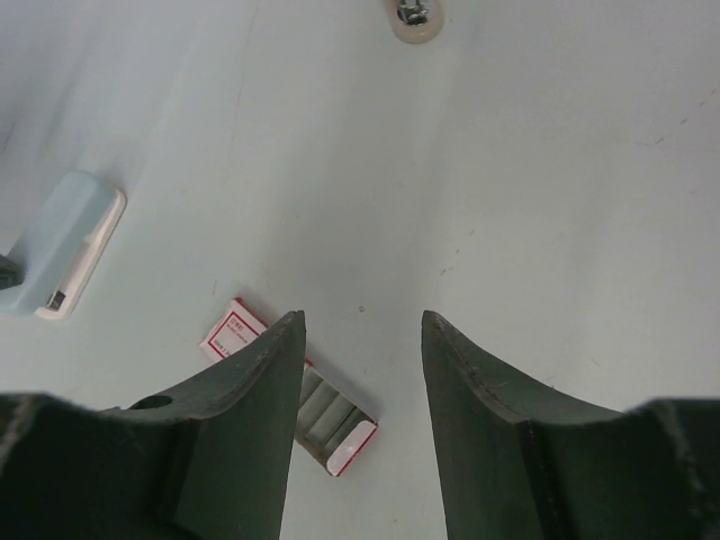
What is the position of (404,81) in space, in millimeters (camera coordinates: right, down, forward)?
(30, -131, 313)

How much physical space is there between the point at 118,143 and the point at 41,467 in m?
0.371

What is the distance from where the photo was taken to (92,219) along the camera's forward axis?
0.330 m

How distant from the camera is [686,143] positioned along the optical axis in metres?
0.267

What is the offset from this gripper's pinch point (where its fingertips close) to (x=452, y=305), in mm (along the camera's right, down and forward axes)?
(57, 8, 121)

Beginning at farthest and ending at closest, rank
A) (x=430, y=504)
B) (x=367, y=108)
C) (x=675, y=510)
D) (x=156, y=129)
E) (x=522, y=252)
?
(x=156, y=129)
(x=367, y=108)
(x=522, y=252)
(x=430, y=504)
(x=675, y=510)

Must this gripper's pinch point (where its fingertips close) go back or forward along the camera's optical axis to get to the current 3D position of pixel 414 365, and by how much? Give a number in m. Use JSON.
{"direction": "forward", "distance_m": 0.117}

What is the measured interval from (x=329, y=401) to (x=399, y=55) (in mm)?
246

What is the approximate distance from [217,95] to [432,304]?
23.1 centimetres

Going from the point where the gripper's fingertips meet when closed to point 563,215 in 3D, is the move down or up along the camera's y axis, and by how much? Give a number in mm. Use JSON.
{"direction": "up", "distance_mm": 48}

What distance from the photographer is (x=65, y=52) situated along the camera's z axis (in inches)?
14.88

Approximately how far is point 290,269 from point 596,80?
239 mm

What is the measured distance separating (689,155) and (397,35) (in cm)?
21.0

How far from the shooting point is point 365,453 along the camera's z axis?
0.852 feet

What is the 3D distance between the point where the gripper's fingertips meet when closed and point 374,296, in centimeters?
13.2

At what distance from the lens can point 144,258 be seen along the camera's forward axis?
0.318 m

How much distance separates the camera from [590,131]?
0.920 ft

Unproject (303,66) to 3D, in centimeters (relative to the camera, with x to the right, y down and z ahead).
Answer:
(-4.5, -15.0, 33.1)

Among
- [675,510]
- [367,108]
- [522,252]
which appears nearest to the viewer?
[675,510]

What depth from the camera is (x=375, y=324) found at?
27.7 cm

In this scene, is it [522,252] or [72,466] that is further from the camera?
[522,252]

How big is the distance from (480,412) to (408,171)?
241 millimetres

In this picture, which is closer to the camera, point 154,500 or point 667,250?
point 154,500

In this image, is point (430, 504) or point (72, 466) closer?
point (72, 466)

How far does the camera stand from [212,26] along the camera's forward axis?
1.168ft

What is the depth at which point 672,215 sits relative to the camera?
260 millimetres

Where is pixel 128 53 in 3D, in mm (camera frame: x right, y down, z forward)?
(-196, -178, 365)
